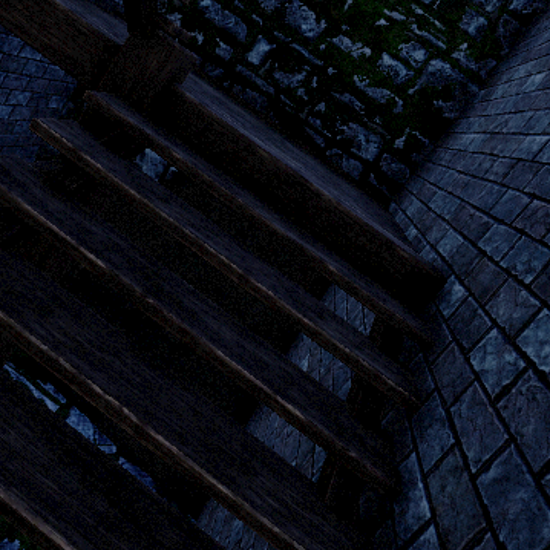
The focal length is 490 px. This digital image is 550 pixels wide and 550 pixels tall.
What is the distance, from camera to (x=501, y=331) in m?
2.06

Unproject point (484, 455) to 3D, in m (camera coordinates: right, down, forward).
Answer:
(0.66, 0.56, 1.73)

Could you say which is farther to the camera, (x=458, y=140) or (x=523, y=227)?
(x=458, y=140)

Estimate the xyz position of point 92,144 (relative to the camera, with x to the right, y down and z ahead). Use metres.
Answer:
(-0.91, -0.65, 2.31)

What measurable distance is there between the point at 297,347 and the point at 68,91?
413 centimetres

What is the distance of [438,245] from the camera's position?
131 inches

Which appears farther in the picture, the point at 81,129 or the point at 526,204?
the point at 526,204

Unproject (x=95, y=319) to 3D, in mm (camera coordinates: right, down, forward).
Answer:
(-715, 163, 1955)

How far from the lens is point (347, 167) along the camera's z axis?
572cm

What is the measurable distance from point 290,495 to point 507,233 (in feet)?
5.31

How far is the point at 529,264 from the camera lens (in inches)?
85.7

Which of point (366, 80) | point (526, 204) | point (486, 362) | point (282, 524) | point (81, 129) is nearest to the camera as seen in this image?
point (282, 524)

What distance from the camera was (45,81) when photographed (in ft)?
16.9

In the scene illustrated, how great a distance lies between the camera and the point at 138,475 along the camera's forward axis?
4.53 metres

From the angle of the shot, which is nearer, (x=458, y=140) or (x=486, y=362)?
(x=486, y=362)

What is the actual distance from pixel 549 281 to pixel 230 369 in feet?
4.17

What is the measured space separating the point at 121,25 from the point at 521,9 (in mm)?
4247

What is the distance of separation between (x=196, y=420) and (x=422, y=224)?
9.02 feet

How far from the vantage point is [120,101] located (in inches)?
101

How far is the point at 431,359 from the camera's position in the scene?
8.09 ft

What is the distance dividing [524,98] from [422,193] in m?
1.25

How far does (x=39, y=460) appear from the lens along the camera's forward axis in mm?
1565

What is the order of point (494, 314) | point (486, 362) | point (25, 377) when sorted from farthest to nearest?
point (25, 377) → point (494, 314) → point (486, 362)
